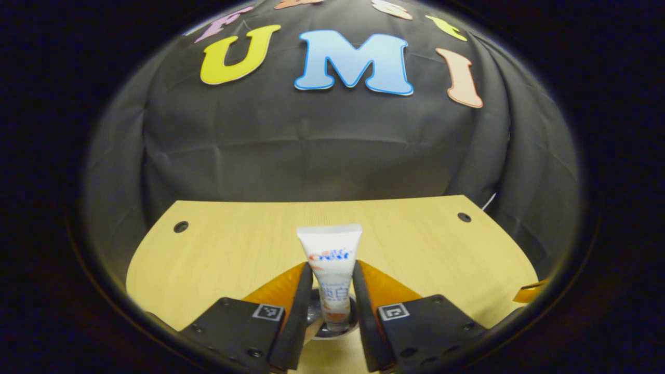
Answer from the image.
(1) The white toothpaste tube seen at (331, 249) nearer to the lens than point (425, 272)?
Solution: Yes.
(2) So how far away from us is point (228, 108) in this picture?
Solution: 41.1 cm.
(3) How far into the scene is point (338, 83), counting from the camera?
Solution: 41.2 cm.
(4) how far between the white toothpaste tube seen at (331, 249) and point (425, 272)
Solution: 24.6 cm.
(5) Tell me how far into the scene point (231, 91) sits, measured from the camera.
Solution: 38.1 cm.
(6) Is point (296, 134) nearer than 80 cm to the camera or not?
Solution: Yes.
